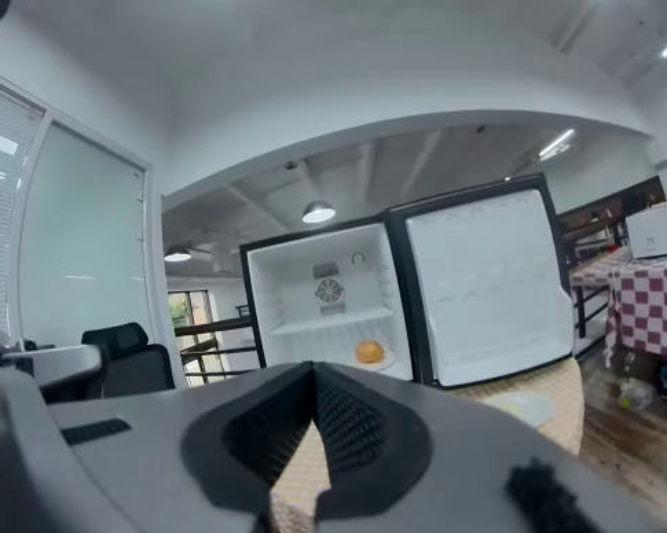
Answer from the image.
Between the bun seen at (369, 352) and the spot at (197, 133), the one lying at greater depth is the spot at (197, 133).
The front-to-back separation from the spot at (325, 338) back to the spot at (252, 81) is 78.5 cm.
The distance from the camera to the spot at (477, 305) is 42.2 cm.
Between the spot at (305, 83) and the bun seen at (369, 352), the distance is 210.2 cm.
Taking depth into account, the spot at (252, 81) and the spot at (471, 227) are 231.3 cm apart.
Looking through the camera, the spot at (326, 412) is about 9.0 cm away.
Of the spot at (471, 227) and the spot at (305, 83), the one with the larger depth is the spot at (305, 83).
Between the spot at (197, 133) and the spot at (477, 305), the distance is 242.2 cm.
